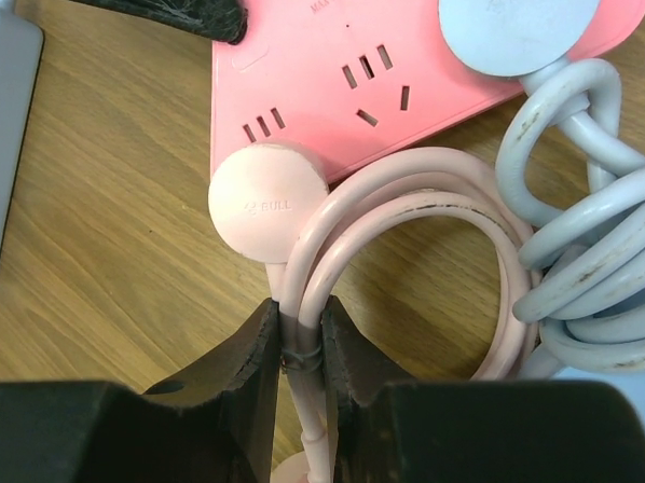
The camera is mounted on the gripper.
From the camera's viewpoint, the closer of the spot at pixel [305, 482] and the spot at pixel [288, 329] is the spot at pixel [288, 329].
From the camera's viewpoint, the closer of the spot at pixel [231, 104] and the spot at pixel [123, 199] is the spot at pixel [231, 104].
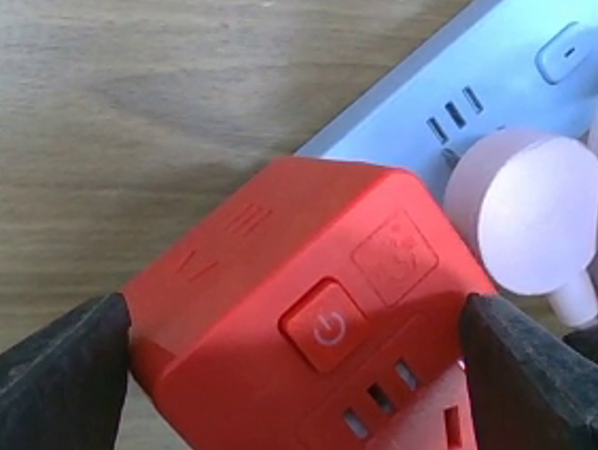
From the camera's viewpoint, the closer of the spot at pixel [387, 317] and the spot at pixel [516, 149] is the spot at pixel [387, 317].
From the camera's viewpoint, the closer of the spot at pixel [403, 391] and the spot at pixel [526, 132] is the spot at pixel [403, 391].
